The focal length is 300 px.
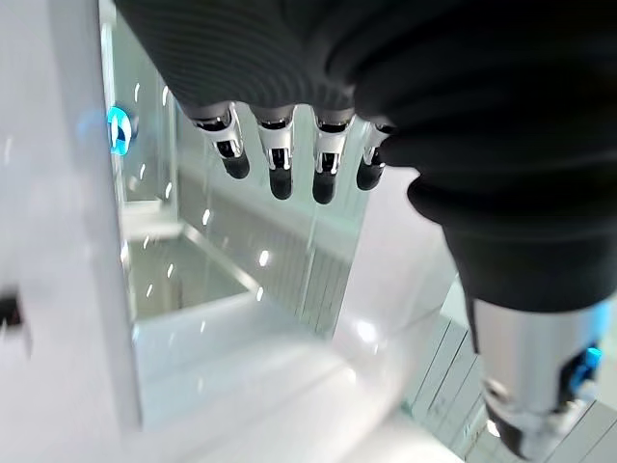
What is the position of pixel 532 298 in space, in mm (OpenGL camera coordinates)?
(87, -20, -122)

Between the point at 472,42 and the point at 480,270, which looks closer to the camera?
the point at 472,42

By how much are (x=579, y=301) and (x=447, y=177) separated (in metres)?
0.10

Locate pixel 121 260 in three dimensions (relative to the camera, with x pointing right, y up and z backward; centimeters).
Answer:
(-30.2, -1.9, -47.1)

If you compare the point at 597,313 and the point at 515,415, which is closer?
the point at 597,313

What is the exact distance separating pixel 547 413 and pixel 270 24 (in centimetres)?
20.2

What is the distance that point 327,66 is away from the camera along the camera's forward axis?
6.9 cm

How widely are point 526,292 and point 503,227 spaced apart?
2.91 inches

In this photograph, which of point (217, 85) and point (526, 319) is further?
point (526, 319)

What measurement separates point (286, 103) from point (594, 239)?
0.378 ft

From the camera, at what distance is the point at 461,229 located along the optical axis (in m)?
0.07

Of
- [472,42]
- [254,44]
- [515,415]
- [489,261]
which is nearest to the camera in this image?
[472,42]

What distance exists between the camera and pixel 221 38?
0.08 metres

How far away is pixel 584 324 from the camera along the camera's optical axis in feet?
0.42

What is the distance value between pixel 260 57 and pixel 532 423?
8.11 inches

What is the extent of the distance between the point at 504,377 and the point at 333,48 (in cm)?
16.7

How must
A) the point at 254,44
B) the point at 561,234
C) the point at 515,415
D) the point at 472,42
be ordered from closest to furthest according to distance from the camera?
the point at 472,42 → the point at 254,44 → the point at 561,234 → the point at 515,415

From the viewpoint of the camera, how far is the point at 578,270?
112 millimetres

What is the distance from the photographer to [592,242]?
4.23 inches

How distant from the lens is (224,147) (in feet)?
0.65

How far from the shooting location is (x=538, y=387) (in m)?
0.15

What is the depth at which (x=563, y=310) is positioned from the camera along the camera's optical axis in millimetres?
121

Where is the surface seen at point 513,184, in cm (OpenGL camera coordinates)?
(4.1, 1.4, -6.4)
